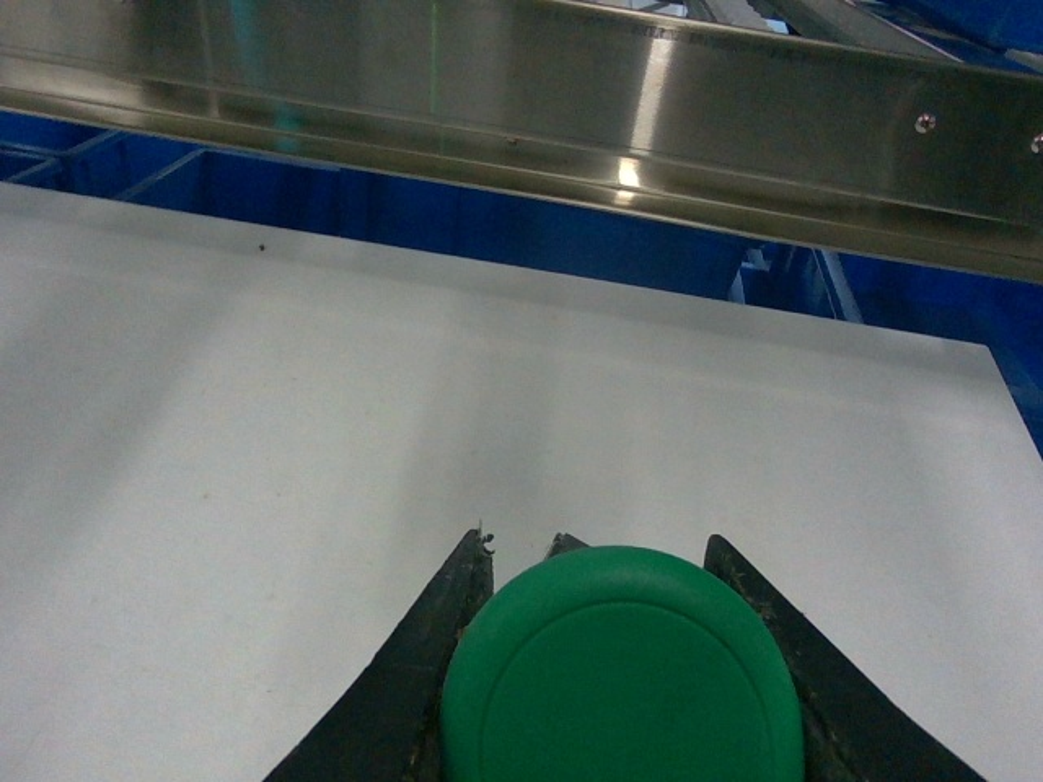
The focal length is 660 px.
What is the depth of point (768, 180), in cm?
35.0
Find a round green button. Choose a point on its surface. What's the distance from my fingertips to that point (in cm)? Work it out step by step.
Where the fingertips would meet: at (591, 551), depth: about 10.1 cm
Round green button: at (613, 663), depth: about 6.6 cm
Forward = object depth - fingertip depth = 6.6 - 10.1 = -3.5 cm
Right of the fingertips: about -0.1 cm
Down from the fingertips: about 0.3 cm
Straight-line distance = sqrt(forward^2 + right^2 + down^2) = sqrt((-3.5)^2 + (-0.1)^2 + 0.3^2) = 3.5 cm
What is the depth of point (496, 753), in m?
0.065
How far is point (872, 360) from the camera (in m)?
0.429
